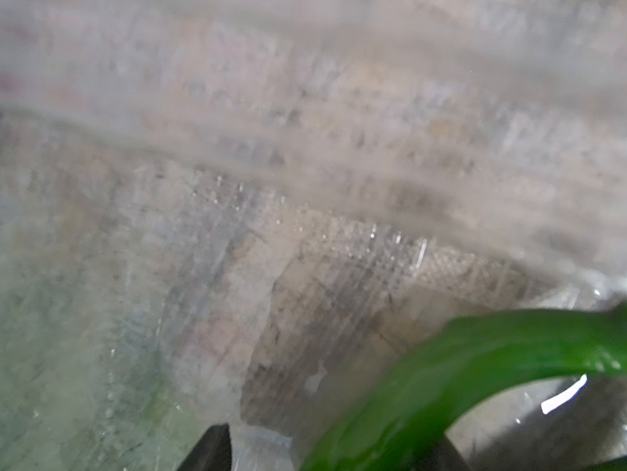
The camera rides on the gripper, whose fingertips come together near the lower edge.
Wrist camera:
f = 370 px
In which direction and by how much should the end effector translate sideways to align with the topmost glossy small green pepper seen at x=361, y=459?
0.008 m right

